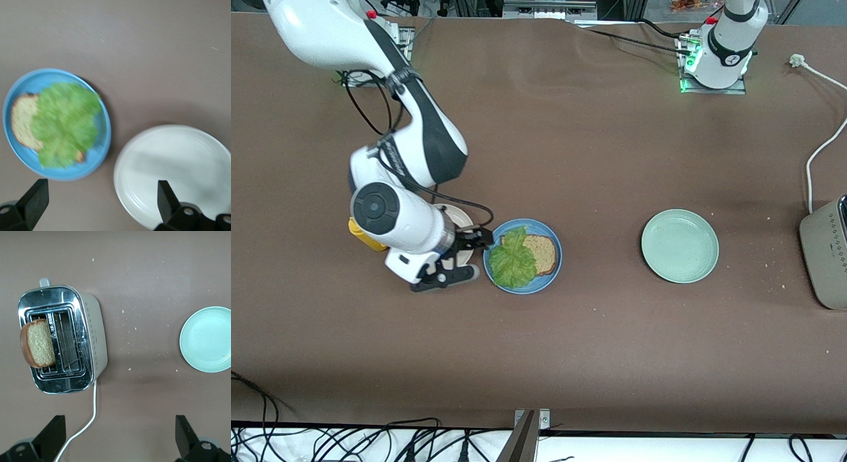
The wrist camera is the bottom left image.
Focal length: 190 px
<question>Aligning with the toaster located at (90, 339). Lateral correction? Vertical correction? (in centimetres) A rough figure will do.</question>
<answer>Left: 9cm; up: 6cm.</answer>
<question>the depth at the toaster located at (90, 339)? (in centimetres) A rough figure will do.</question>
<answer>Approximately 42cm.</answer>
